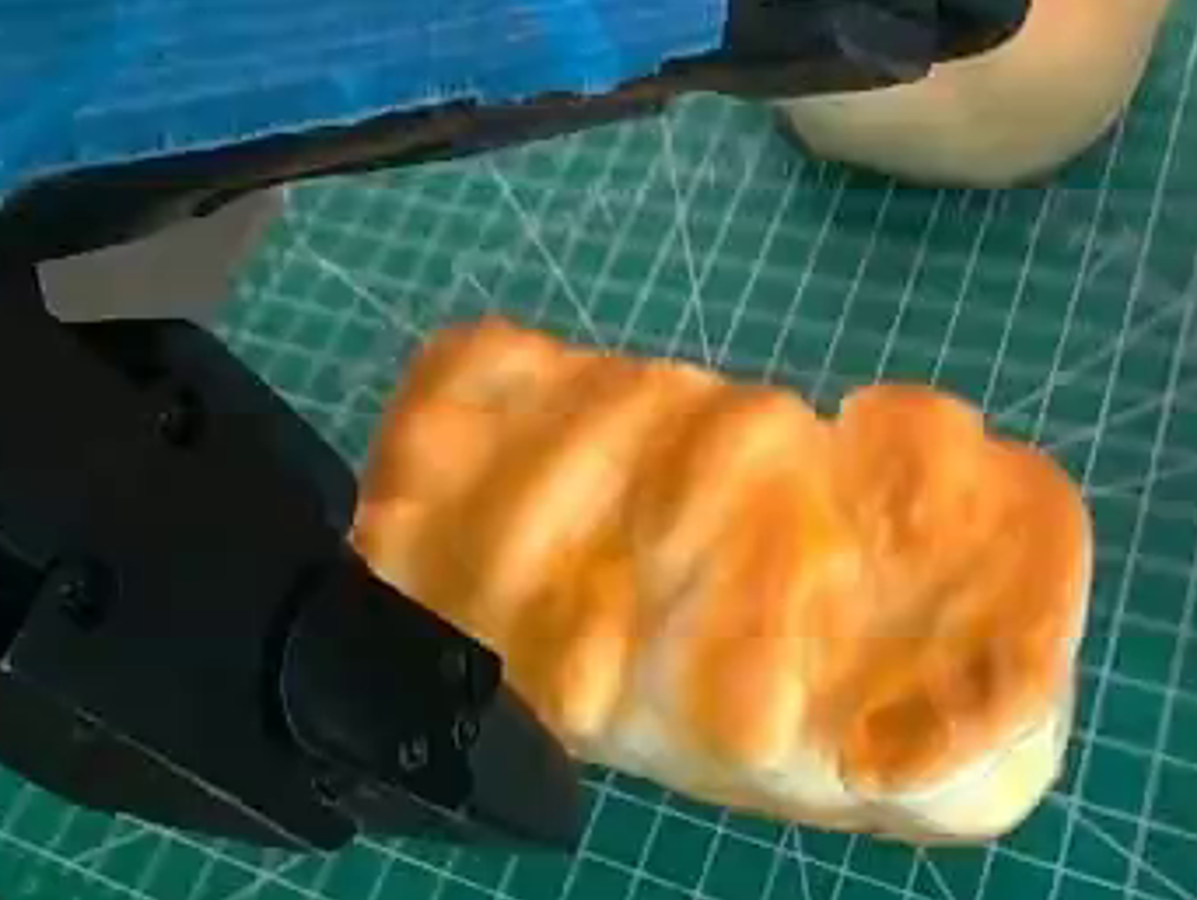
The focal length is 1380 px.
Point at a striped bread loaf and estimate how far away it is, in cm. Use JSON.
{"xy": [733, 569], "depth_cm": 18.0}
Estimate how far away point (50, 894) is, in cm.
21.8
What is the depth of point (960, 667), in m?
0.17
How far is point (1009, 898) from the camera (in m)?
0.19
